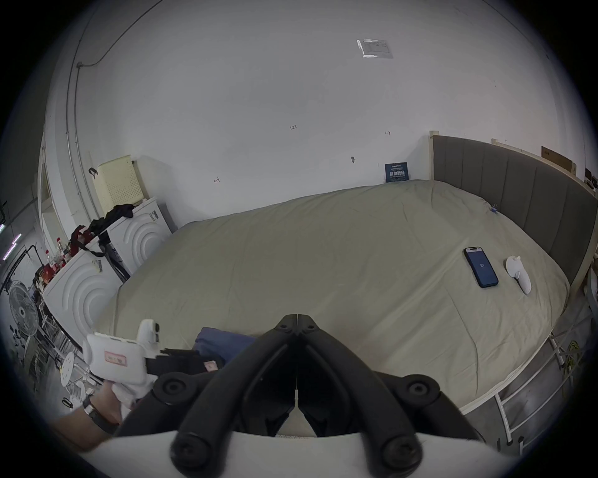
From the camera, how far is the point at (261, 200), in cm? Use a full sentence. The point at (261, 200) lies at roughly 125.4cm from the camera.
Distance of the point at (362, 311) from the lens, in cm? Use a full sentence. The distance from the camera to the point at (362, 311) is 35.7cm.
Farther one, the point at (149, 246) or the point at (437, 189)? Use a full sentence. Depth comparison of the point at (149, 246) and the point at (437, 189): the farther is the point at (149, 246).
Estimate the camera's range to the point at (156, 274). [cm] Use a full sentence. The distance from the camera to the point at (156, 274) comes out to 69.6cm.
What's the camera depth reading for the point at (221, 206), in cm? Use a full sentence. Seen from the camera, the point at (221, 206) lies at a depth of 129.6cm.
